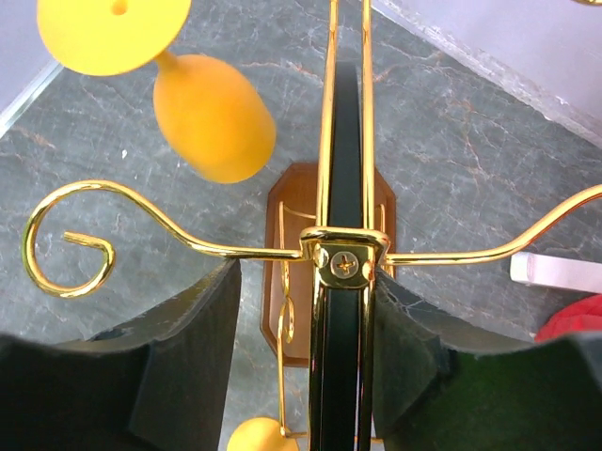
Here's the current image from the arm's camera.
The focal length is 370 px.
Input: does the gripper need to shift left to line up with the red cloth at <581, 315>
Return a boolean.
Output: false
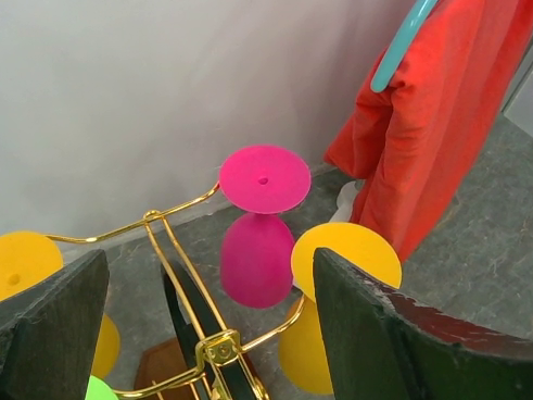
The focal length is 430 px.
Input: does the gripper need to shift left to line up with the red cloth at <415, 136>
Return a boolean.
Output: false
